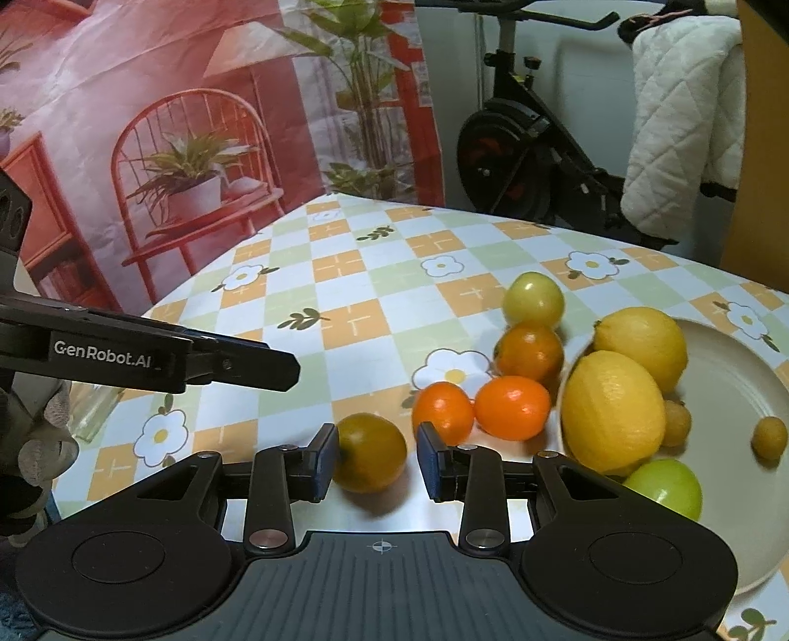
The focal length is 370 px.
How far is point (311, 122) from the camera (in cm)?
80.5
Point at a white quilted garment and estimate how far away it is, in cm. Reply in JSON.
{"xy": [669, 165], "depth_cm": 45.1}
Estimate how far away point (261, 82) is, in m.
0.685
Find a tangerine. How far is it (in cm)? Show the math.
Location: (511, 406)
Endpoints: (503, 439), (519, 376)
Size in pixels = √((519 − 503)² + (439 − 376)²) = 65 px
Actual size ≈ 3.5 cm
Distance = focal length × actual size / size in pixels = 370 × 3.5 / 65 = 19.9 cm
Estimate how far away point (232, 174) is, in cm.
79.0
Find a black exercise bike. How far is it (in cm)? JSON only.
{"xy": [521, 165], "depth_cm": 101.4}
